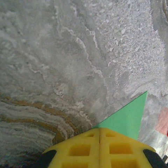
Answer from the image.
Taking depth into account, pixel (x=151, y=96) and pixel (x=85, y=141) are 107 mm apart.
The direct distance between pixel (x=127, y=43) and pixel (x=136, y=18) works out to 16 mm.
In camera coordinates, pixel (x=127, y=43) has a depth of 84 mm.
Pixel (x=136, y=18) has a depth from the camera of 81 mm.
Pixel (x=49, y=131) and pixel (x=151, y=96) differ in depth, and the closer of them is pixel (x=49, y=131).
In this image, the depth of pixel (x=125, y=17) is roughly 75 mm.
